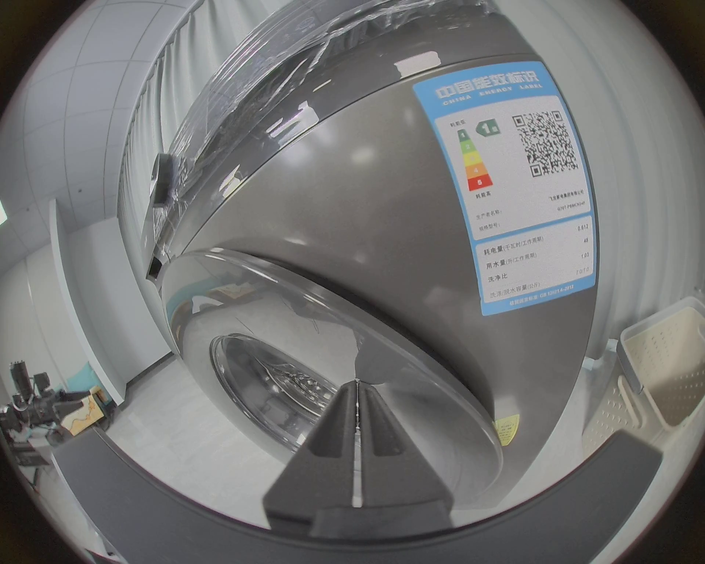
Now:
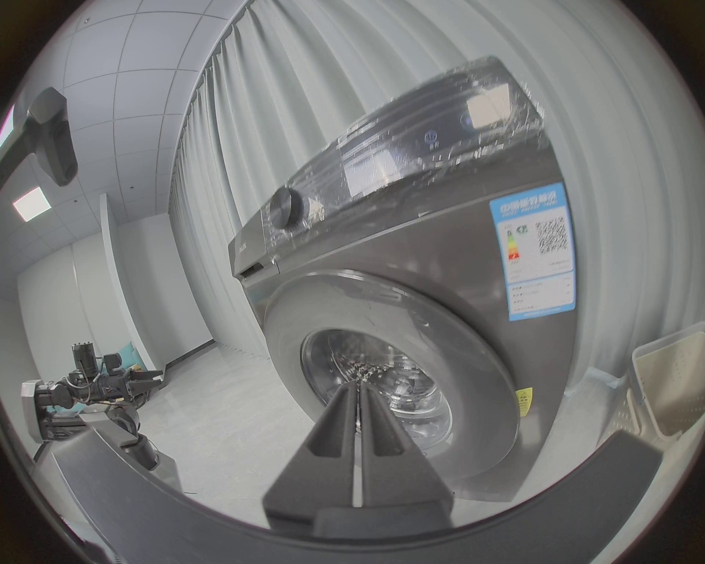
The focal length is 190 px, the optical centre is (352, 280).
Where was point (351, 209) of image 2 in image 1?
[210, 157]
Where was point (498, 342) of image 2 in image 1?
[461, 354]
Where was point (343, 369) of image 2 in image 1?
[276, 378]
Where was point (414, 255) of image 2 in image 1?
[291, 209]
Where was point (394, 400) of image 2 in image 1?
hidden
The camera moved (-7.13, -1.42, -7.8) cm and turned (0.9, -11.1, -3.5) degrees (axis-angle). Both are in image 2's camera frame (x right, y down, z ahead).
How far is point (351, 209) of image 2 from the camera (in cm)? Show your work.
Same point in image 1: (210, 157)
Lens distortion: too large to triangulate
Depth by eye ≈ 19.3 cm
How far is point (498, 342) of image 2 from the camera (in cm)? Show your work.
Same point in image 1: (461, 354)
Lens distortion: too large to triangulate
Depth by eye ≈ 15.9 cm
